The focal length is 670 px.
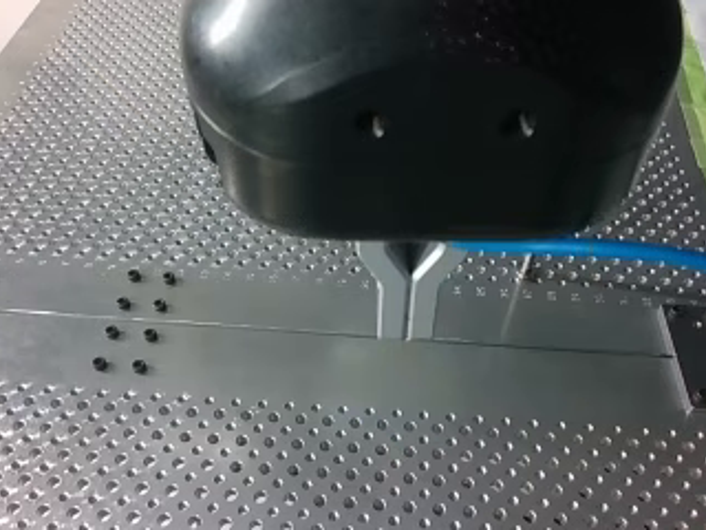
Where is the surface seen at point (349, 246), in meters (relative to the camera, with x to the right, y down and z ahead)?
(-0.003, -0.017, 0.608)

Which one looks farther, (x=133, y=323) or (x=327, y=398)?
(x=133, y=323)

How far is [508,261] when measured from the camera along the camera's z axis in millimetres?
598

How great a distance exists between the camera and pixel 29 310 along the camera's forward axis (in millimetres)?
550

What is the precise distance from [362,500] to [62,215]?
38.6cm

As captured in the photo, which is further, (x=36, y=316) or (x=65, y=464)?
(x=36, y=316)

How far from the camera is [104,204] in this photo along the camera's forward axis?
63.8 cm

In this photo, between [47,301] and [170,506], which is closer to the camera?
[170,506]

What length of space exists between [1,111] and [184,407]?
439mm

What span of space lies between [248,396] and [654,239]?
39.5 centimetres

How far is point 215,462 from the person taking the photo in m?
0.463

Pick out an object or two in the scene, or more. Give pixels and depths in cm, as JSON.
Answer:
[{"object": "perforated desk", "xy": [49, 464], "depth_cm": 46.3}]

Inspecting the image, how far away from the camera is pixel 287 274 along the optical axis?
0.582m

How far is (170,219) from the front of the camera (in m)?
0.626

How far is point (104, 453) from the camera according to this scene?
46.6 centimetres

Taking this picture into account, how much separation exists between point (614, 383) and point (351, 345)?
20.5cm

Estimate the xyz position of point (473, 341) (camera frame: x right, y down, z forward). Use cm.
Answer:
(9.7, 6.1, 53.8)

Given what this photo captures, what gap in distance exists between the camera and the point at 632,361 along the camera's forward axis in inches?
20.76
